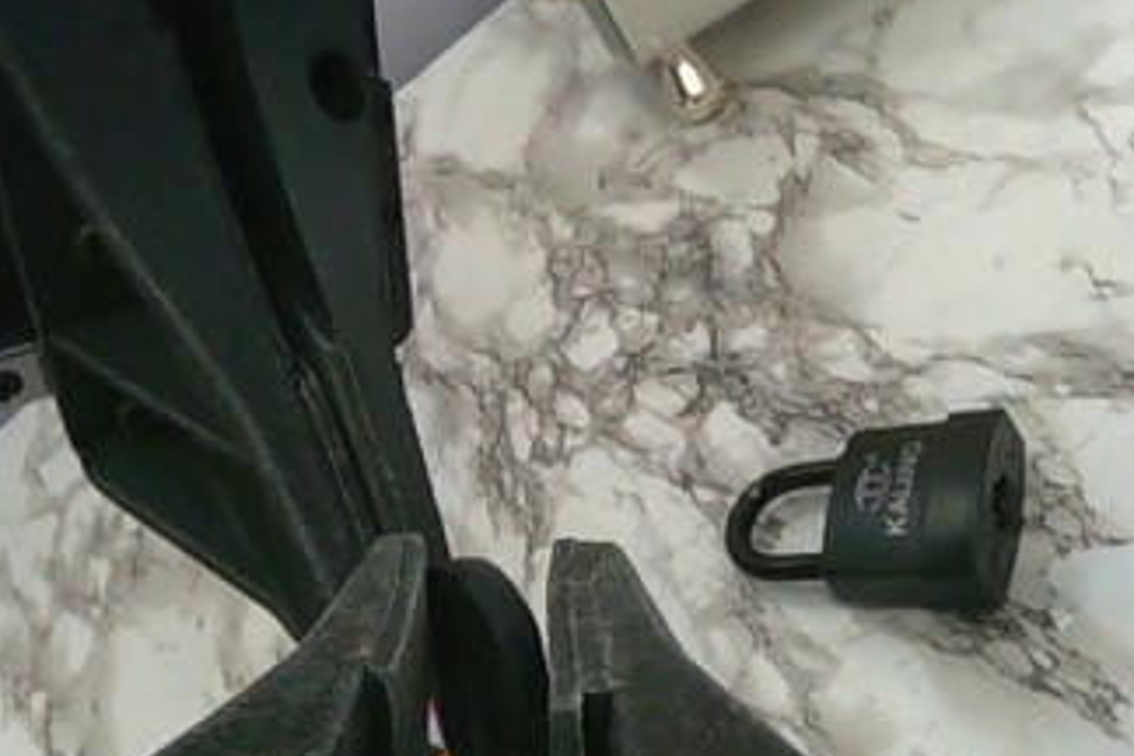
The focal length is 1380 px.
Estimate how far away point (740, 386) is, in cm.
48.5
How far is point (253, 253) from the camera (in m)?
0.179
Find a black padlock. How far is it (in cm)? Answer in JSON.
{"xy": [925, 498], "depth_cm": 37.9}
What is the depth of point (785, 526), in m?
0.434
